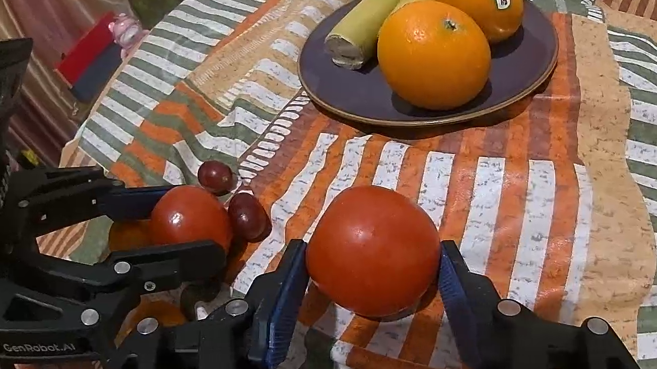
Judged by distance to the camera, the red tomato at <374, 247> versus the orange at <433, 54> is closer.
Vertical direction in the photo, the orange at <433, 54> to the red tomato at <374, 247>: down.
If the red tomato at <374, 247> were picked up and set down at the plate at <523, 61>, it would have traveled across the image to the right.
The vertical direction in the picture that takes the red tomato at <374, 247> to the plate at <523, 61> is up.
